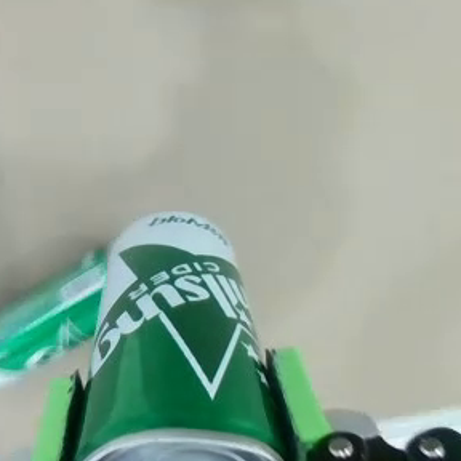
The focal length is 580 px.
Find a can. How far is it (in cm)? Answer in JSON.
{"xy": [53, 319], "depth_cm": 37.7}
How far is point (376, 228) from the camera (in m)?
0.411
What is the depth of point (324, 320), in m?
0.427
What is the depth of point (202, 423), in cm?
11.1
